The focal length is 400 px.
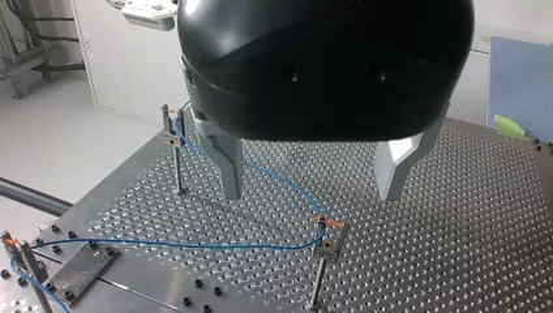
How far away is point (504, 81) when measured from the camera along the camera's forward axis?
1.15 metres

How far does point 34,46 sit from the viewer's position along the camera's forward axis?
217.2 cm

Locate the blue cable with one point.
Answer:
(196, 245)

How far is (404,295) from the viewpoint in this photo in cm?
56.9

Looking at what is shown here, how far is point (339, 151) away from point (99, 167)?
1.33 metres

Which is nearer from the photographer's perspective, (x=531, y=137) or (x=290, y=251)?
(x=290, y=251)

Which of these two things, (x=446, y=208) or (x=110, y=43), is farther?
(x=110, y=43)

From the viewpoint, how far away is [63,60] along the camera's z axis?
228.3 cm

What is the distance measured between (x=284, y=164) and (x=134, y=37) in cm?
132.3

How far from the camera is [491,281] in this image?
1.984 feet

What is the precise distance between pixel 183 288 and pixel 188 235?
9.6cm

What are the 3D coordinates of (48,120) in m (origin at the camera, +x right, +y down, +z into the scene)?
(-1.170, -0.226, 2.018)

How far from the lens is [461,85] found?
1.38 metres

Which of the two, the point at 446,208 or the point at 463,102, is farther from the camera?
the point at 463,102

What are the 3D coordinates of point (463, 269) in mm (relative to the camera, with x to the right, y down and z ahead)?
(284, 161, 616)

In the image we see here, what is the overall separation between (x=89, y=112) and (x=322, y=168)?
1.74 m

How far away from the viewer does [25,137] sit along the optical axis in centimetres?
189.8

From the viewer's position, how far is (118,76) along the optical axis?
76.62 inches
